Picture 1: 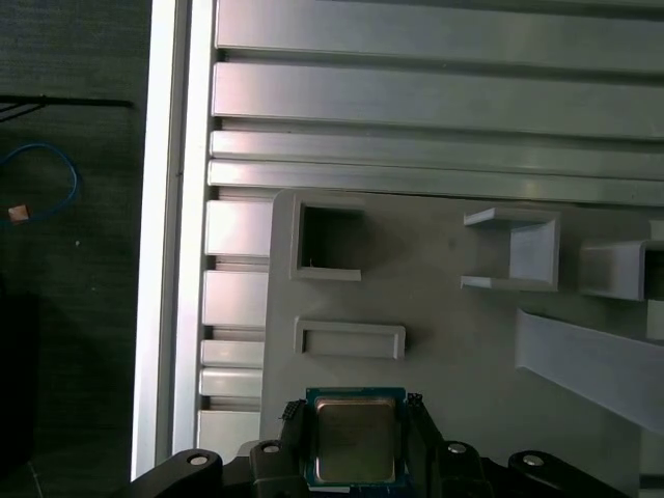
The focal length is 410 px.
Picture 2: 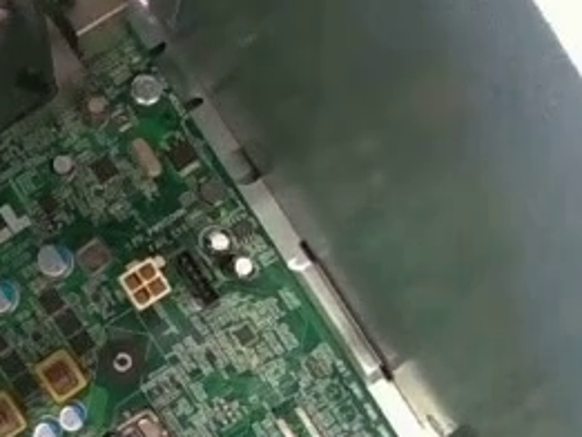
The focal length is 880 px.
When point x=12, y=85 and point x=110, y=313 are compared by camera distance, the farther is point x=110, y=313.
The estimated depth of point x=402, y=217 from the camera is 0.17 meters.
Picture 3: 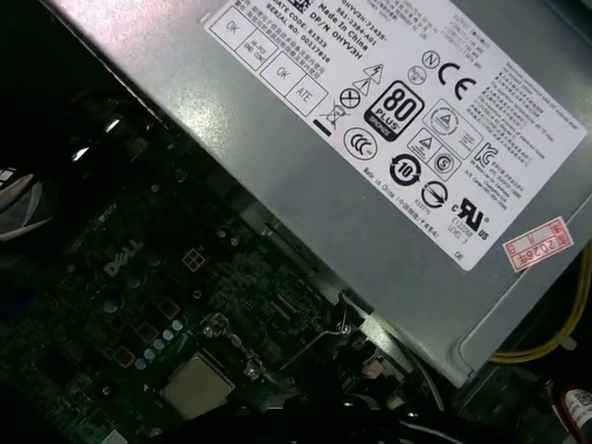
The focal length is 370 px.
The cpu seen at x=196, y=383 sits 0.21 meters from the camera.
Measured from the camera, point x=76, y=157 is 0.17 meters away.
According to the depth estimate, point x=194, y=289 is 0.22 meters from the camera.
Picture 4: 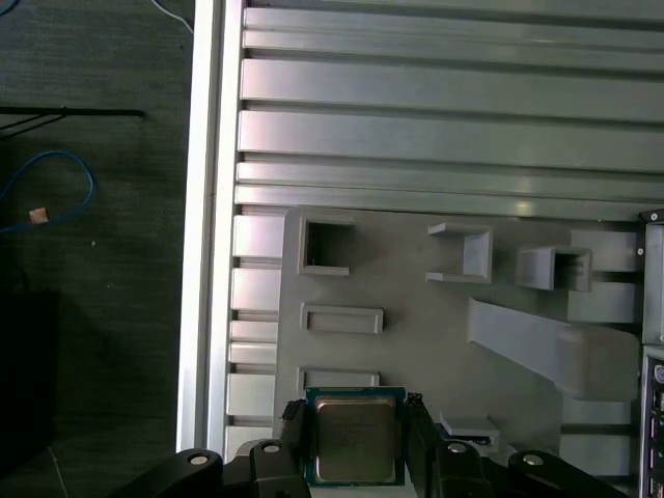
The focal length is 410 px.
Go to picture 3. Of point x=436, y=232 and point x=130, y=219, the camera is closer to point x=436, y=232.
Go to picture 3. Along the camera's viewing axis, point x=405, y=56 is 0.08 meters out.
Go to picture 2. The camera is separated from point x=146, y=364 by 0.22 meters.
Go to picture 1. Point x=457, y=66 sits 0.24 meters from the camera.
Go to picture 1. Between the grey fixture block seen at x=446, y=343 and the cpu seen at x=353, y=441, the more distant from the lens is the grey fixture block.
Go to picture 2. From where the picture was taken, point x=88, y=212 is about 0.22 meters away.
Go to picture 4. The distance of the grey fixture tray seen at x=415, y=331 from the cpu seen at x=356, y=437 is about 0.17 meters.
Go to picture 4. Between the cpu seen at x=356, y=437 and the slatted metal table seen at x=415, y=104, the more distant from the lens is the slatted metal table.
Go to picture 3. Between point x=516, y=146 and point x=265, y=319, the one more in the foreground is point x=516, y=146.
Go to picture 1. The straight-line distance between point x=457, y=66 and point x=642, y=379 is 0.19 meters.
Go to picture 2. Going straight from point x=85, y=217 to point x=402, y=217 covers 0.09 meters.
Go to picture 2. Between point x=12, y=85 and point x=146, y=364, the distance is 0.09 meters.
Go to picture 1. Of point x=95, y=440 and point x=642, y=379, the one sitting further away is point x=95, y=440.
